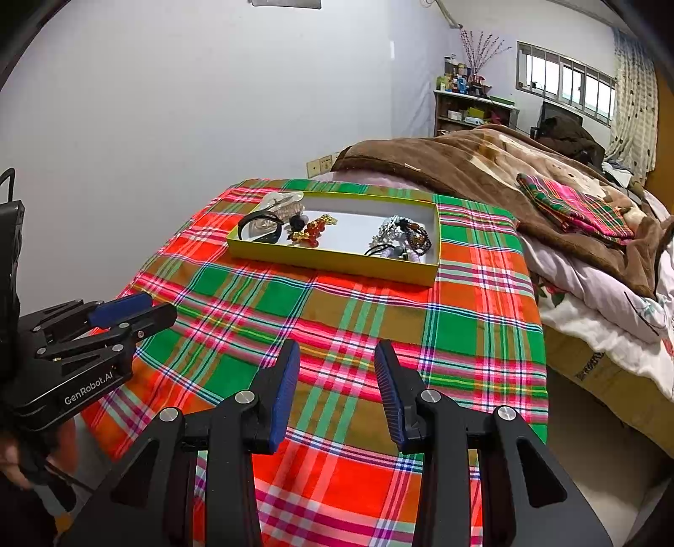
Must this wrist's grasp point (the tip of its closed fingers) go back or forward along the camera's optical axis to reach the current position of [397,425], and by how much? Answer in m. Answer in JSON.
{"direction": "back", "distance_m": 0.058}

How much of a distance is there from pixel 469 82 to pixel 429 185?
2.115m

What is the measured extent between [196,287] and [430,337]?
29.3 cm

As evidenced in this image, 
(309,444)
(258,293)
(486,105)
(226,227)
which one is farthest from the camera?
(486,105)

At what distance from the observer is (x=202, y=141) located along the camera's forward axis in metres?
0.806

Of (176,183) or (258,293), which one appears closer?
(258,293)

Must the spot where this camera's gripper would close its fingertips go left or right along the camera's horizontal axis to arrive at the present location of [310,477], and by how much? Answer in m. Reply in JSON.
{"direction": "left", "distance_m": 0.019}

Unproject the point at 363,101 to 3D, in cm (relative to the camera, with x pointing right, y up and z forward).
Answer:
(17.4, 109.0, 127.4)

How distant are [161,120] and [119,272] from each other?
603 millimetres

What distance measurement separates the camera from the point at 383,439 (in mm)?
173

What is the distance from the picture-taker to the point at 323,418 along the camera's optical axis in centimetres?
18.9

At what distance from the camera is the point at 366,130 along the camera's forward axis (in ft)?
4.613

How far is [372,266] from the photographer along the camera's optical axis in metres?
0.288

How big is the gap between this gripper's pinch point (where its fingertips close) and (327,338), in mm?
120

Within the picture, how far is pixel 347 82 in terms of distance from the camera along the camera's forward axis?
1126mm

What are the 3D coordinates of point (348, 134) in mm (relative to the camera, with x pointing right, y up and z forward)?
(80, 865, 1327)

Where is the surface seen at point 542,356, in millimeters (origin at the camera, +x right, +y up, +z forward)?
(215, -76, 196)

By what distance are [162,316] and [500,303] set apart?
327 mm

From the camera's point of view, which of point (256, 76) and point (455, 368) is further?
point (256, 76)

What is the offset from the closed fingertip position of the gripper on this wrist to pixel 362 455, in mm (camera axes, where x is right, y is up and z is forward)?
(20, -94, 35)

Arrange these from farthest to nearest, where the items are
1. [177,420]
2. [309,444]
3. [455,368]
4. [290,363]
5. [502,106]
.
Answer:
[502,106] > [455,368] > [309,444] > [290,363] > [177,420]

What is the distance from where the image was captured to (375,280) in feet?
0.975

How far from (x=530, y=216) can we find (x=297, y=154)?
41.87 inches

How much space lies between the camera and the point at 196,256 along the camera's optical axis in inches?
14.31

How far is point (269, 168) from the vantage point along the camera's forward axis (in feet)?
3.593

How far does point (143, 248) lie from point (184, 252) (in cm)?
68.1

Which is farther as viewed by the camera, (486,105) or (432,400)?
(486,105)
